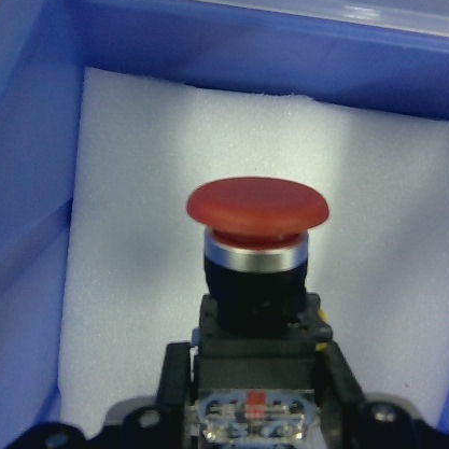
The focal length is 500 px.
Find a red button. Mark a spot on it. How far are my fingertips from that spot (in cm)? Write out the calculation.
Where the fingertips would meet: at (251, 370), depth ≈ 16.0 cm
Red button: at (258, 207), depth ≈ 14.0 cm
Forward = object depth - fingertip depth = 14.0 - 16.0 = -2.0 cm
Right of the fingertips ≈ 0.1 cm
Down from the fingertips ≈ -5.3 cm
Straight-line distance = sqrt(forward^2 + right^2 + down^2) = sqrt((-2.0)^2 + 0.1^2 + (-5.3)^2) = 5.7 cm
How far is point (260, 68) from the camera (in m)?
0.186
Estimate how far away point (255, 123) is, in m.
0.201
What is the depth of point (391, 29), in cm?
16.1
